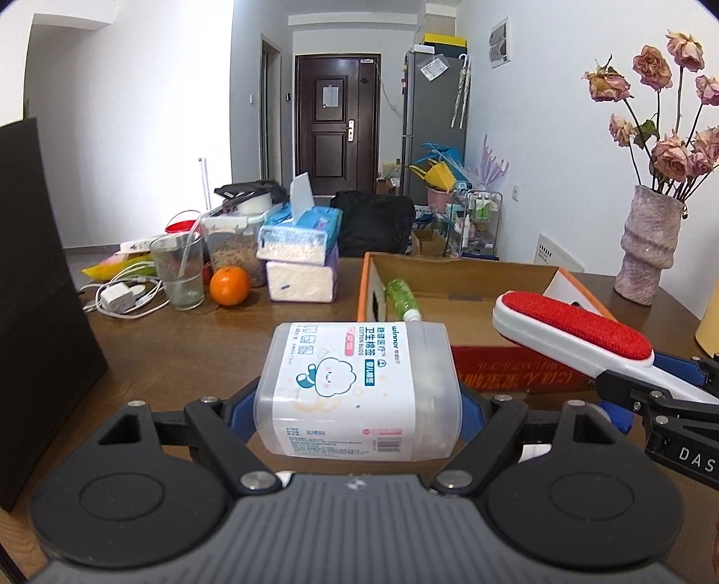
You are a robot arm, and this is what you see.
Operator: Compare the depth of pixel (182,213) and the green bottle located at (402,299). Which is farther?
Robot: Pixel (182,213) is further away.
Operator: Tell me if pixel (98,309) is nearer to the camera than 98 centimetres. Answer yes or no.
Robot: yes
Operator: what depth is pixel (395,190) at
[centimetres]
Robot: Estimated at 380.2 centimetres.
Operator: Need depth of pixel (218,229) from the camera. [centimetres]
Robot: Approximately 49.9 centimetres.
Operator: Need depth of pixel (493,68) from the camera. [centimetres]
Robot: Maybe 185.2 centimetres.
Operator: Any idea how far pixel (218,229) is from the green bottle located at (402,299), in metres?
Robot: Just about 0.310 metres.
